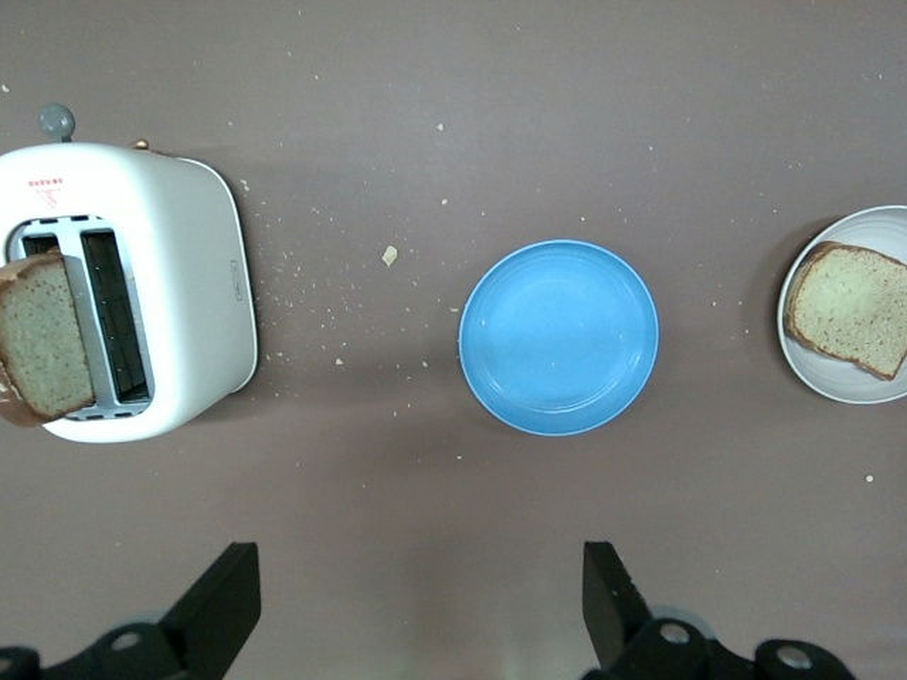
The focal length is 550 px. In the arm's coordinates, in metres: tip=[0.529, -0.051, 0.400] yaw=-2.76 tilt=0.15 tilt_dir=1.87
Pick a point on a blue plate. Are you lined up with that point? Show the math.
Blue plate: pixel (559, 326)
Spot straight below the gripper: (452, 312)
Gap right in the picture ≈ 0.109 m
Gap up in the picture ≈ -0.016 m
Picture right, in the arm's axes = (cos(yaw), sin(yaw)) = (cos(-2.76), sin(-2.76)) = (-0.928, -0.372)
Picture up, in the arm's axes = (-sin(yaw), cos(yaw)) = (0.372, -0.928)
Move = gap right × picture right + gap up × picture up = 0.109 × (-0.928, -0.372) + (-0.016) × (0.372, -0.928) = (-0.107, -0.026) m
Target = tip + move = (0.529, -0.051) + (-0.107, -0.026) = (0.422, -0.077) m
Distance to move = √((-0.107)² + (-0.026)²) = 0.110 m
Lined up (within 0.02 m)? 0.110 ≥ 0.02, so no
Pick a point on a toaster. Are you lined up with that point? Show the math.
Toaster: pixel (139, 220)
Spot straight below the gripper: (452, 312)
Gap right in the picture ≈ -0.215 m
Gap up in the picture ≈ 0.100 m
Picture right, in the arm's axes = (cos(yaw), sin(yaw)) = (cos(-2.76), sin(-2.76)) = (-0.928, -0.372)
Picture up, in the arm's axes = (-sin(yaw), cos(yaw)) = (0.372, -0.928)
Move = gap right × picture right + gap up × picture up = -0.215 × (-0.928, -0.372) + 0.100 × (0.372, -0.928) = (0.237, -0.013) m
Target = tip + move = (0.529, -0.051) + (0.237, -0.013) = (0.766, -0.064) m
Distance to move = √(0.237² + (-0.013)²) = 0.237 m
Lined up (within 0.02 m)? 0.237 ≥ 0.02, so no
